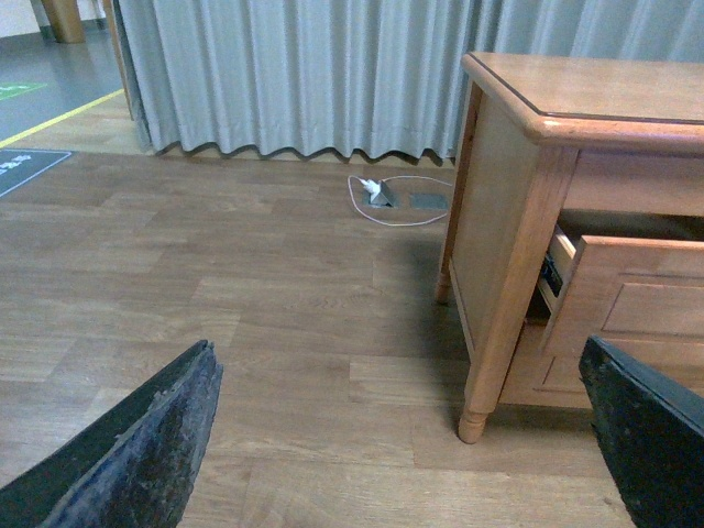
### Please tell me the depth of the spot at column 267, row 297 as seen from the camera. Round it.
1.0 m.

### Which one is deeper in the image, the spot at column 326, row 262 or the table leg located at column 484, row 364?
The spot at column 326, row 262.

### Depth reading at the spot at column 614, row 44? Round it.
1.5 m.

### Which of the spot at column 228, row 166 and the spot at column 151, row 293 is the camera farther from?
The spot at column 228, row 166.

### How far does the camera sit from the spot at column 355, row 110? Round it.
1.7 m.

### In this photo, does the spot at column 388, row 39 lie less than 3 m from the point the shot was taken from? Write 1 for yes and 0 for no.
1

### If I drew a straight line from the table leg located at column 484, row 364 to the spot at column 614, row 44, how long would it be? Round it.
1.5 m.

